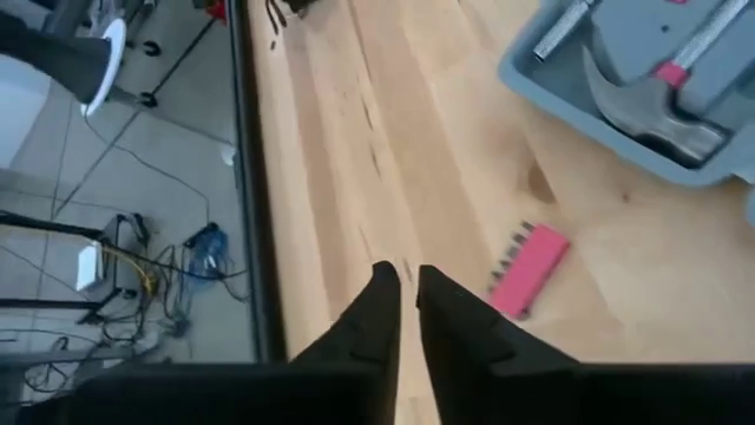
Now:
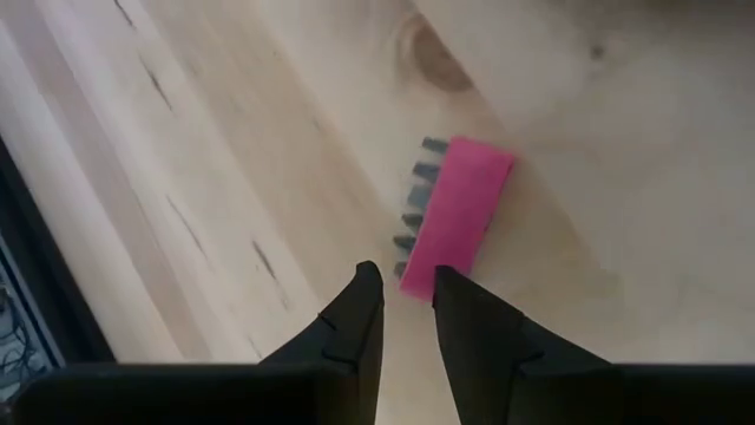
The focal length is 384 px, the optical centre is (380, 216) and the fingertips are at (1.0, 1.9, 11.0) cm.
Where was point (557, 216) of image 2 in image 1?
[590, 280]
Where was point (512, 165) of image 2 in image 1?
[569, 246]
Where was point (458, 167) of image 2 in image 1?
[538, 239]
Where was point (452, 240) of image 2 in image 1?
[526, 280]
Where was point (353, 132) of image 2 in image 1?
[483, 210]
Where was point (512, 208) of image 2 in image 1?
[565, 270]
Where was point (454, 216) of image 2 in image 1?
[530, 264]
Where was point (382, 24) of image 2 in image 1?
[513, 160]
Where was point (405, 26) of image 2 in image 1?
[525, 164]
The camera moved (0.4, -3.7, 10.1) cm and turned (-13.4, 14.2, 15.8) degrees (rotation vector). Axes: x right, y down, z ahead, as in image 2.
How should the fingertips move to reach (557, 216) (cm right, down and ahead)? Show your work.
In image 1: (590, 280)
Lens distortion: small
Corrected for the turn = (590, 280) rotated by (13.4, -14.2, -15.8) degrees = (477, 147)
Shift in x = 477 - 557 = -80 px
Pixels from centre = 477 - 380 = 97 px
Depth = (focal length * move right - pixels from centre * move ahead) / shift = (384 * 0.4 - 97 * 10.1) / (-80) = (153.6 - 979.7) / (-80) = -826.1 / (-80) = 10.3 cm
Right of the camera = (x - centre x) * depth / focal length = (557 - 380) * 10.3 / 384 = 4.7 cm
Down from the camera = (y - centre y) * depth / focal length = (216 - 216) * 10.3 / 384 = 0.0 cm
Offset = (right, down, depth) - fingertips = (4.7, 0.0, 10.3) - (1.0, 1.9, 11.0) = (3.7, -1.9, -0.7) cm
Between the fingers? no
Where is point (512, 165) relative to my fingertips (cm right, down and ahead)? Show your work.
In image 1: (569, 246)
Lens distortion: small
Corrected for the turn = (569, 246) rotated by (13.4, -14.2, -15.8) degrees = (454, 120)
Shift in x = 454 - 512 = -58 px
Pixels from centre = 454 - 380 = 74 px
Depth = (focal length * move right - pixels from centre * move ahead) / shift = (384 * 0.4 - 74 * 10.1) / (-58) = (153.6 - 747.4) / (-58) = -593.8 / (-58) = 10.2 cm
Right of the camera = (x - centre x) * depth / focal length = (512 - 380) * 10.2 / 384 = 3.5 cm
Down from the camera = (y - centre y) * depth / focal length = (165 - 216) * 10.2 / 384 = -1.4 cm
Offset = (right, down, depth) - fingertips = (3.5, -1.4, 10.2) - (1.0, 1.9, 11.0) = (2.5, -3.3, -0.8) cm
Between the fingers? no
